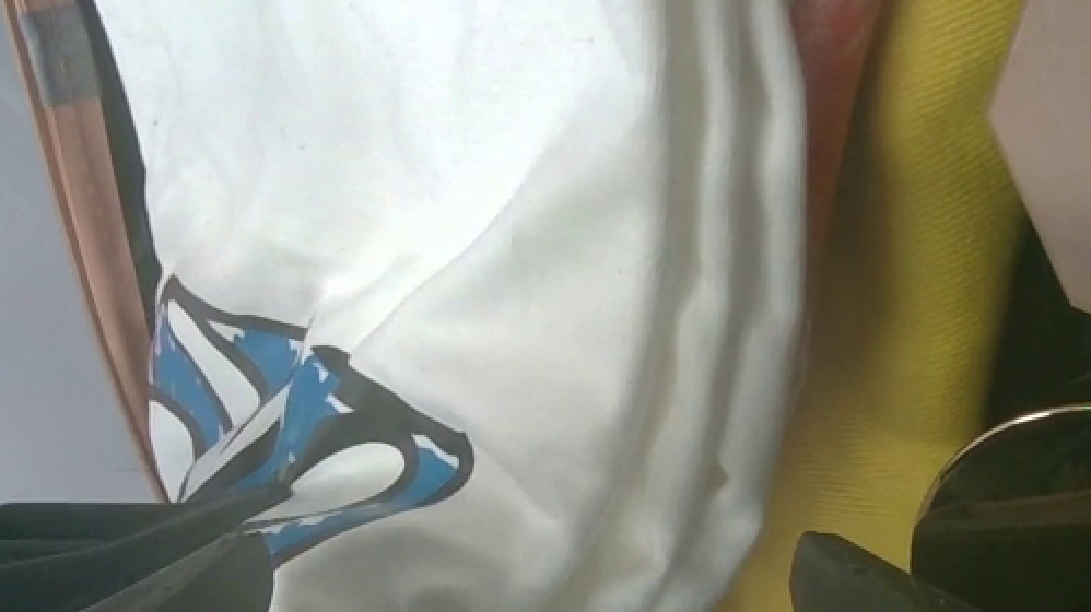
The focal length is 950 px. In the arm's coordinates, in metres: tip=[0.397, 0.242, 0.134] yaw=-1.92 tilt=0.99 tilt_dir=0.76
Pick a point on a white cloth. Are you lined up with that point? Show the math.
White cloth: pixel (466, 92)
Going straight down, the gripper lands at: (529, 552)
Gap right in the image ≈ -0.036 m
Gap up in the image ≈ 0.064 m
Image right, in the arm's axes = (cos(yaw), sin(yaw)) = (cos(-1.92), sin(-1.92)) = (-0.342, -0.940)
Image up, in the arm's axes = (-sin(yaw), cos(yaw)) = (0.940, -0.342)
Move = gap right × image right + gap up × image up = -0.036 × (-0.342, -0.940) + 0.064 × (0.940, -0.342) = (0.072, 0.012) m
Goal = tip + move = (0.397, 0.242) + (0.072, 0.012) = (0.469, 0.254) m
Length of the move = √(0.072² + 0.012²) = 0.073 m
Lined up (within 0.02 m)? 0.073 ≥ 0.02, so no
